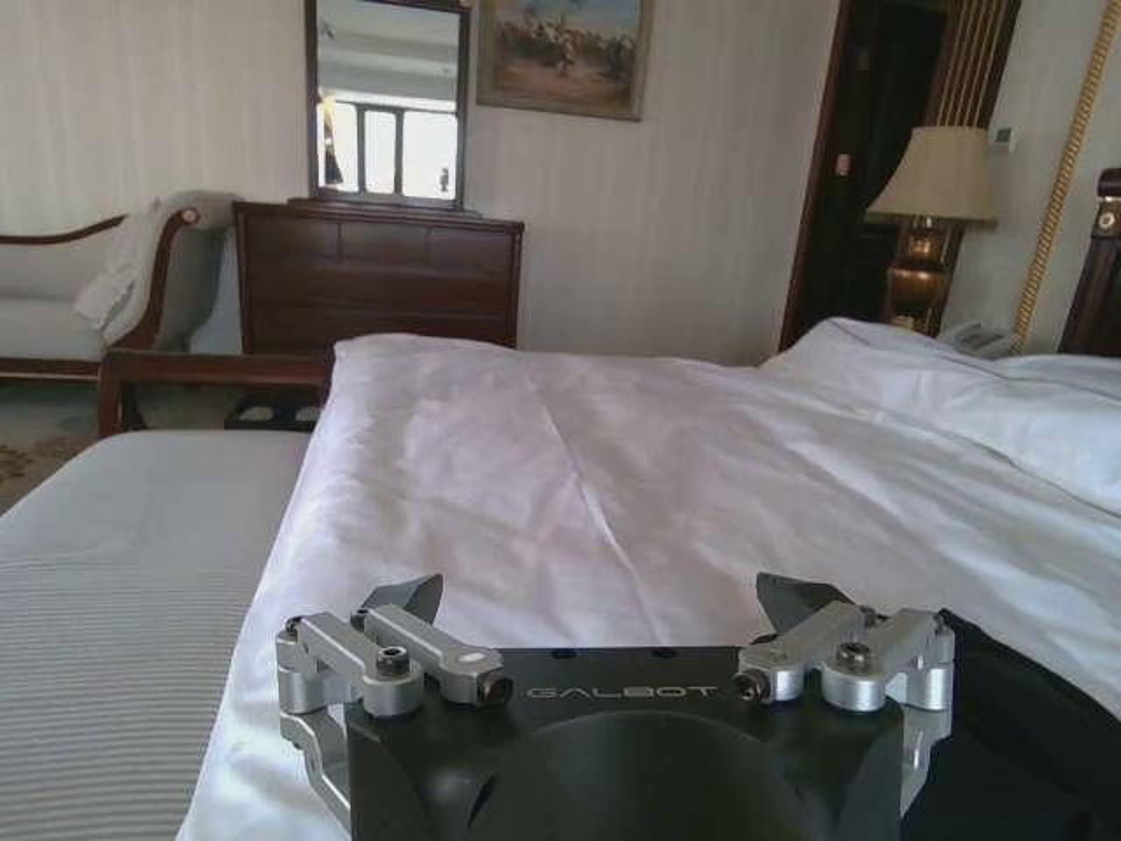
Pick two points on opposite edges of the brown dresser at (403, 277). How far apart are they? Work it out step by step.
Actual size ≈ 112.3 cm
Opposite edges: (240, 277), (517, 277)
Size in the image = 517 - 240 = 277 px
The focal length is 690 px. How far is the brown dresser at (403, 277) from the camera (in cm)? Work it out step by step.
Distance from the camera = focal length · actual size / size in the image = 690 · 112.3 / 277 = 279.7 cm
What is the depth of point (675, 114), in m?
3.38
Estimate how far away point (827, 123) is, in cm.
340.8
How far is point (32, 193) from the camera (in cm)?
292.6
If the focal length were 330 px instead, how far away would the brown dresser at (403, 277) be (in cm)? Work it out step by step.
Distance from the camera = focal length · actual size / size in the image = 330 · 112.3 / 277 = 133.8 cm
